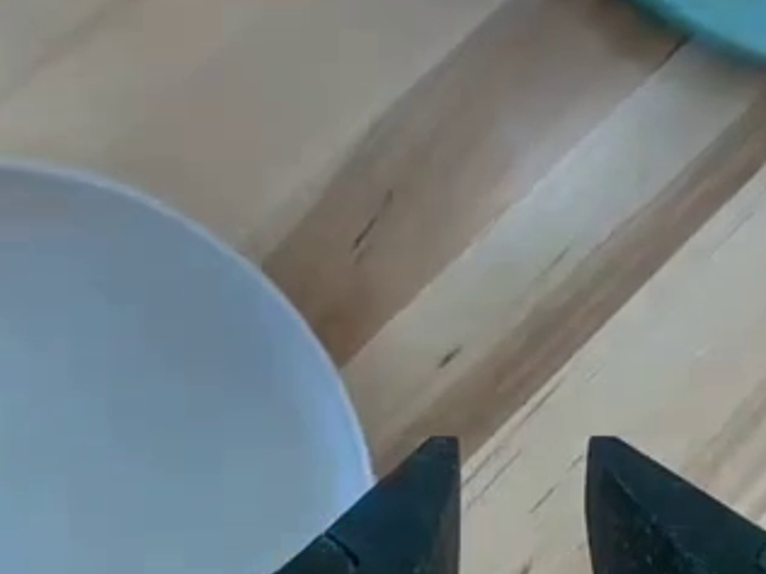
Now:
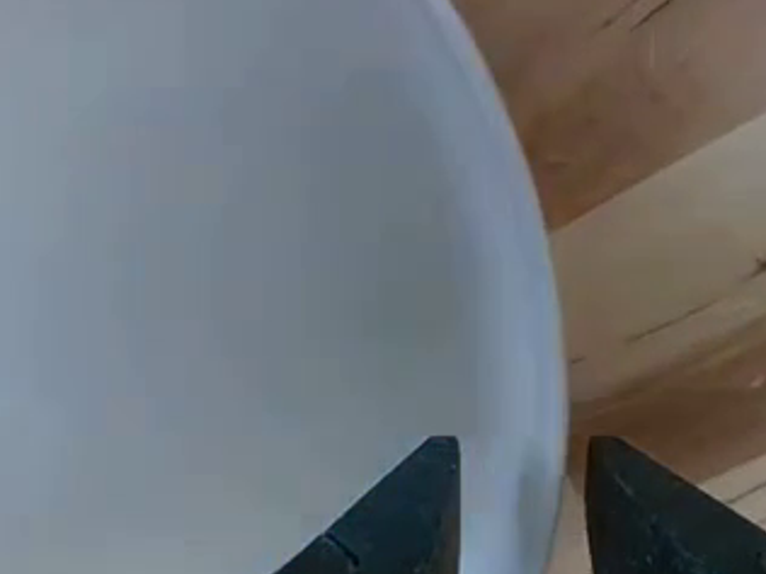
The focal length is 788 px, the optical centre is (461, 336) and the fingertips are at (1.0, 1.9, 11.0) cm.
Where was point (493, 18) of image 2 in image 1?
[283, 271]
